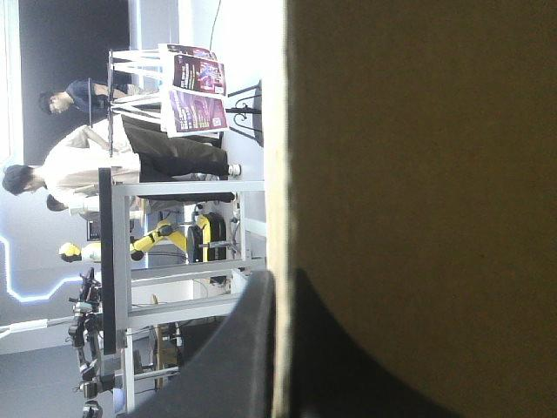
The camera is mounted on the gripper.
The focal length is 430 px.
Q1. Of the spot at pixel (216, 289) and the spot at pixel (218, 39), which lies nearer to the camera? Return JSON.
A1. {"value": "spot at pixel (218, 39)"}

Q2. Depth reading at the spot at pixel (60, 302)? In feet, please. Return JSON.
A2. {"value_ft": 9}

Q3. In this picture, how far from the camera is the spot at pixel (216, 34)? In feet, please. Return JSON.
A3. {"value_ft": 6}

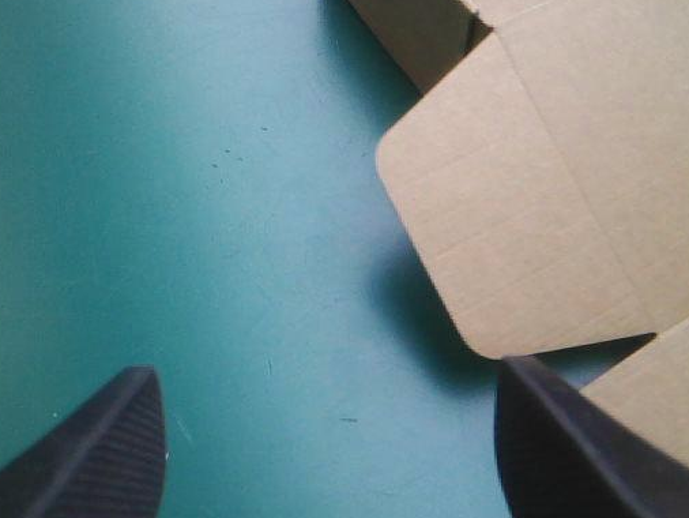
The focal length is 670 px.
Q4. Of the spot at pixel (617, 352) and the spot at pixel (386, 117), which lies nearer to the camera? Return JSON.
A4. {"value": "spot at pixel (617, 352)"}

